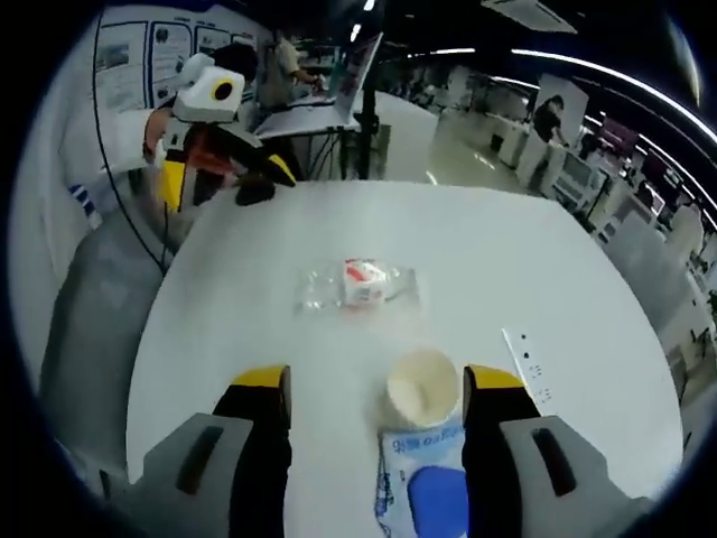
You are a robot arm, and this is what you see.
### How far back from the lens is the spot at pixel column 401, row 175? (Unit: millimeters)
2001 millimeters

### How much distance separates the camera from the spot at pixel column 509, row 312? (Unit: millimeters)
338 millimeters

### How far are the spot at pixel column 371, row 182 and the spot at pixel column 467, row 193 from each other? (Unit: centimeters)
27.7 centimeters

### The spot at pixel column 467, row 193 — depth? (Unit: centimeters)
62.2 centimeters

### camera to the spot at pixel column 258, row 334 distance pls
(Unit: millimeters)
281 millimeters

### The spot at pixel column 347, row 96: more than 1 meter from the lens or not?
nope

